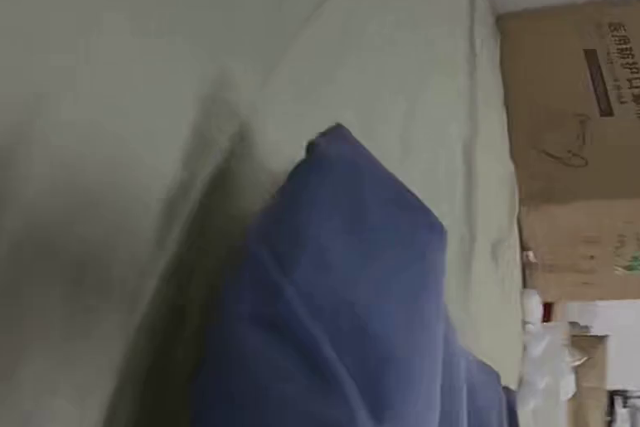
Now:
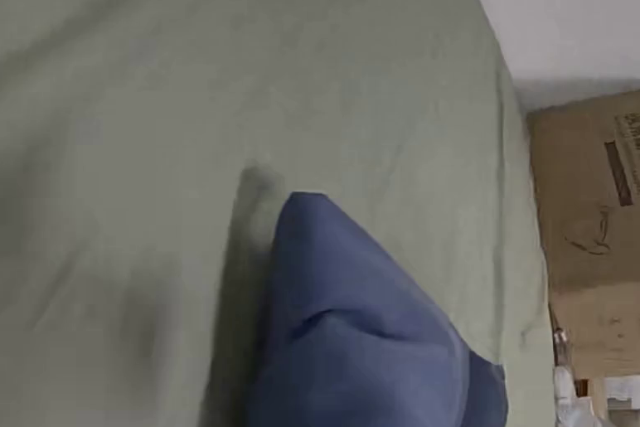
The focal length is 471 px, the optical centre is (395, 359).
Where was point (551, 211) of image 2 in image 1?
[522, 117]
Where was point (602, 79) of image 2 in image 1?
out of view
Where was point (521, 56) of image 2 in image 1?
out of view
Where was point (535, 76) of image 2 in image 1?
out of view
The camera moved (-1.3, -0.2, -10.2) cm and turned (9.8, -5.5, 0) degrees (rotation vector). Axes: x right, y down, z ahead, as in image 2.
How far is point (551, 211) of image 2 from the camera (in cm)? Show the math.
Same point in image 1: (522, 117)
Lens distortion: too large to triangulate
Depth: about 101.4 cm
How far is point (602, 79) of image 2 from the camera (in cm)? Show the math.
Same point in image 1: out of view, so can't triangulate
Depth: about 102.8 cm
